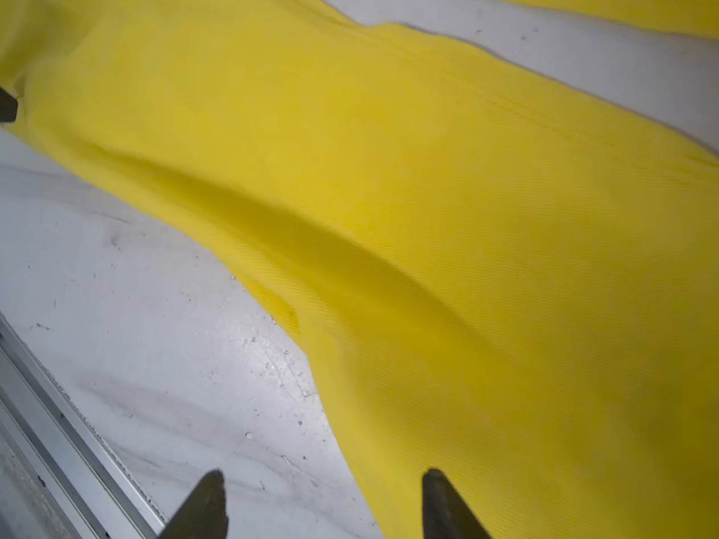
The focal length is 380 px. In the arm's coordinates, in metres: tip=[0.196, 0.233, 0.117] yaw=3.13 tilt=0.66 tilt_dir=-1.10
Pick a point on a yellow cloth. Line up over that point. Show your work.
Yellow cloth: pixel (581, 317)
Going straight down, the gripper lands at: (380, 408)
Gap right in the image ~ 0.085 m
Gap up in the image ~ 0.039 m
Image right, in the arm's axes = (cos(yaw), sin(yaw)) = (cos(3.13), sin(3.13)) = (-1.000, 0.012)
Image up, in the arm's axes = (-sin(yaw), cos(yaw)) = (-0.012, -1.000)
Move = gap right * image right + gap up * image up = 0.085 * (-1.000, 0.012) + 0.039 * (-0.012, -1.000) = (-0.085, -0.038) m
Goal = tip + move = (0.196, 0.233) + (-0.085, -0.038) = (0.111, 0.195) m
Distance to move = sqrt((-0.085)**2 + (-0.038)**2) = 0.093 m
Lined up to begin with (within 0.02 m)? 0.093 >= 0.02, so no
